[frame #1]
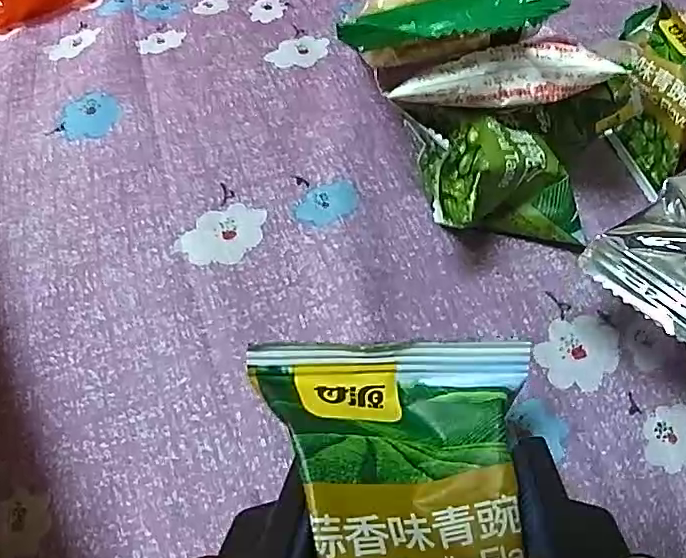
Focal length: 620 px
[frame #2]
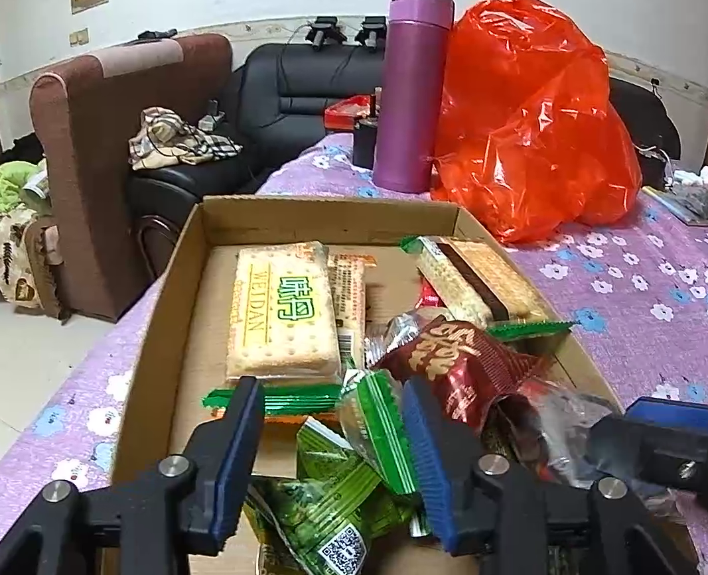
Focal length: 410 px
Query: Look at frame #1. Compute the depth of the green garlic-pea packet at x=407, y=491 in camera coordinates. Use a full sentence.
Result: Relative to the camera, the green garlic-pea packet at x=407, y=491 sits at a depth of 9.8 cm.
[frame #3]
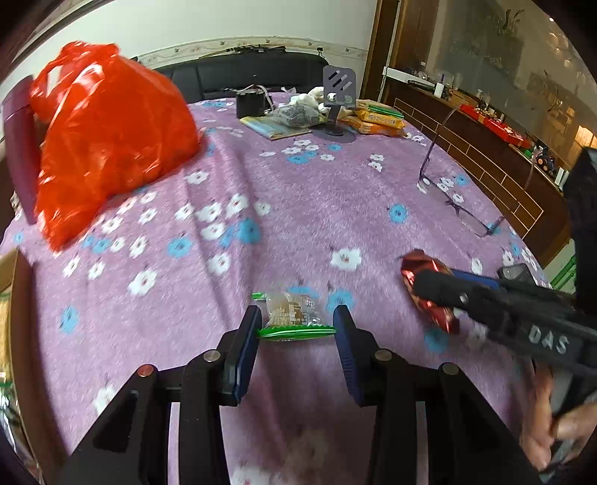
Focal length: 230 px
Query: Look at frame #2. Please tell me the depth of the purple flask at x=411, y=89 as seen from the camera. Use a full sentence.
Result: By my estimate, the purple flask at x=411, y=89 is 36.6 cm from the camera.
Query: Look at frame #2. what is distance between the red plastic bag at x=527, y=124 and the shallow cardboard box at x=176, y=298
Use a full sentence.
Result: A straight line from the red plastic bag at x=527, y=124 to the shallow cardboard box at x=176, y=298 would be 31.8 cm long.
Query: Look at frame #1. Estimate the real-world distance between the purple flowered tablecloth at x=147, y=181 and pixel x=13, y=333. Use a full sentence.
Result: Taking depth into account, the purple flowered tablecloth at x=147, y=181 and pixel x=13, y=333 are 6.5 cm apart.
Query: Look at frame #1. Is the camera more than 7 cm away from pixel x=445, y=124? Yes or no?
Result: Yes.
